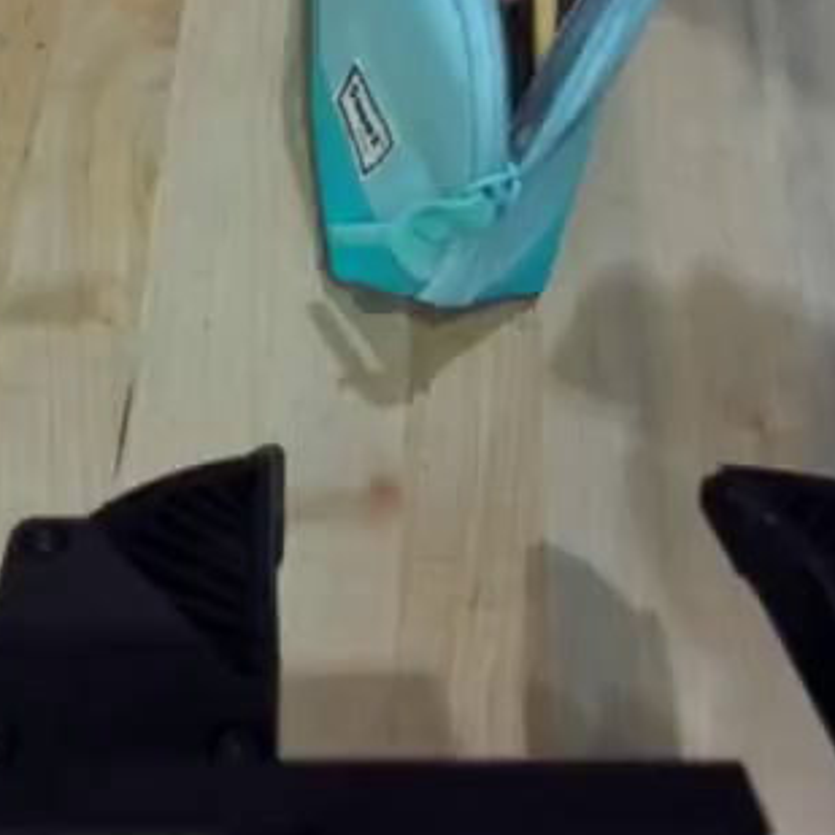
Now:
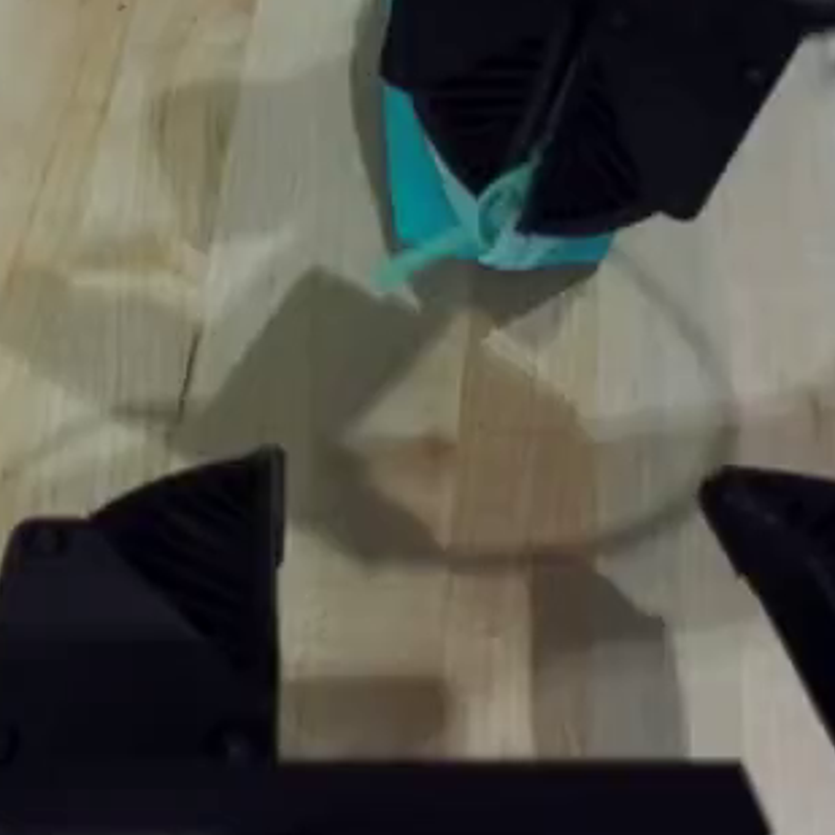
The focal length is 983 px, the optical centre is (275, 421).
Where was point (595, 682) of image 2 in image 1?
[551, 728]
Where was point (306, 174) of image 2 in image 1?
[238, 213]
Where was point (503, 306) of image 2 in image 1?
[443, 346]
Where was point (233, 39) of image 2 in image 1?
[157, 76]
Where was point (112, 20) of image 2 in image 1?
[31, 59]
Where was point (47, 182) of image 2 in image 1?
out of view
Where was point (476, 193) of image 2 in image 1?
moved
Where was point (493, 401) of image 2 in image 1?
[437, 441]
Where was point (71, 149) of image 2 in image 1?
out of view
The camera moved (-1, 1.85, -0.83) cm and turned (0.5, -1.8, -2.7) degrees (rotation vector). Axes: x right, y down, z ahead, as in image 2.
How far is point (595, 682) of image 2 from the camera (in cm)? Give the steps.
Match in image 1: (551, 728)
Lens distortion: small
Without the rotation = (551, 728) rotated by (-0.5, 1.8, 2.7) degrees = (570, 754)
Parallax in y = 754 - 682 = 72 px
Pixels from centre = 754 - 421 = 333 px
Depth = (focal length · move down - pixels from centre · move ahead) / parallax = (983 · 1.85 - 333 · (-0.83)) / 72 = (1818.55 - (-276.39)) / 72 = 2094.94 / 72 = 29.1 cm
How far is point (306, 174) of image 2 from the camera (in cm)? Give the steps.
Match in image 1: (238, 213)
Lens distortion: small
Without the rotation = (238, 213) rotated by (-0.5, 1.8, 2.7) degrees = (279, 221)
Parallax in y = 221 - 174 = 47 px
Pixels from centre = 221 - 421 = -200 px
Depth = (focal length · move down - pixels from centre · move ahead) / parallax = (983 · 1.85 - (-200) · (-0.83)) / 47 = (1818.55 - 166) / 47 = 1652.55 / 47 = 35.2 cm
